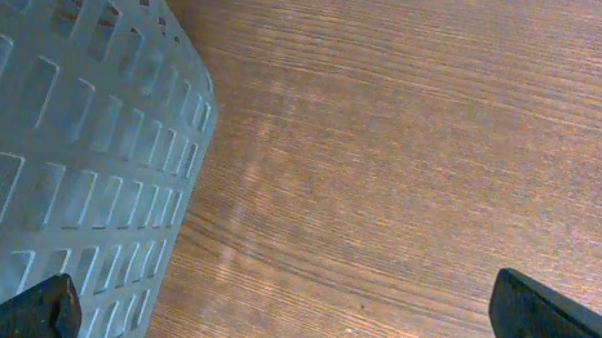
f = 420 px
Q: how far are the fingertips from the grey slotted basket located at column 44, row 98? (Unit: m) Digits only.

0.121

